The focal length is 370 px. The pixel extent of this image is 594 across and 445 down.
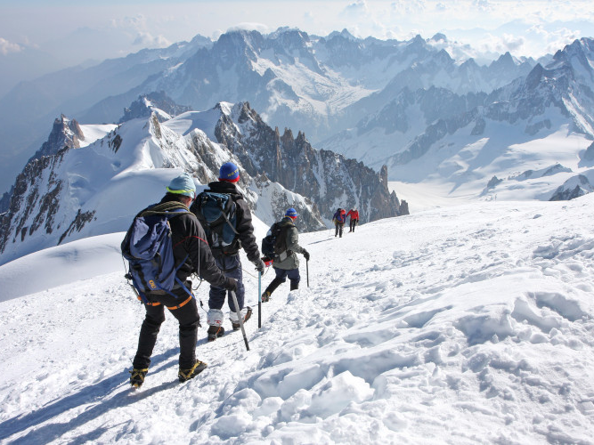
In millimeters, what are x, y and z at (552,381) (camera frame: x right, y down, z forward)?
(2123, 1322, 3044)

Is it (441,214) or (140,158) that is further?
(140,158)

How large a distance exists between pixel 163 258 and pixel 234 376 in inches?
70.4

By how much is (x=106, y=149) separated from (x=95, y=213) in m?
26.2

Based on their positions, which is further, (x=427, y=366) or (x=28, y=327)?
(x=28, y=327)

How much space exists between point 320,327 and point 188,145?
6665 cm

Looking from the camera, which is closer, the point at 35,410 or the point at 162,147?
the point at 35,410

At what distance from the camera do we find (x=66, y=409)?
4881 mm

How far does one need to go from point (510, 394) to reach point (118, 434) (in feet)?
13.1

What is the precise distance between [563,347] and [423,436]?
1.69 metres

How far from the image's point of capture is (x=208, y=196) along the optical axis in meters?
5.94

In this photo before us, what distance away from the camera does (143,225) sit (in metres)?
4.29

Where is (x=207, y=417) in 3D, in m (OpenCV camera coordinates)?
(-0.99, 2.14, 4.02)

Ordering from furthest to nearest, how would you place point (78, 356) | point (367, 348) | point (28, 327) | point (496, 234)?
point (496, 234) → point (28, 327) → point (78, 356) → point (367, 348)

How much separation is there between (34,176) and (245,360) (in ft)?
255

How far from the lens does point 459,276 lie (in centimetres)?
623

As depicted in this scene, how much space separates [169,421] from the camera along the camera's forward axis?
4.14 metres

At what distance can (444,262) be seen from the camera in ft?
26.9

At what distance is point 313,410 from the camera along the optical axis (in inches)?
135

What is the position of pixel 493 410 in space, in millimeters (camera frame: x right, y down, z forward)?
(1554, 1489, 2894)

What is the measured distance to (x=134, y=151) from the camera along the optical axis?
5100 centimetres

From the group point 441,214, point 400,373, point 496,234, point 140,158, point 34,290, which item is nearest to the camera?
point 400,373

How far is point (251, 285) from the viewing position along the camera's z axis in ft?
37.6
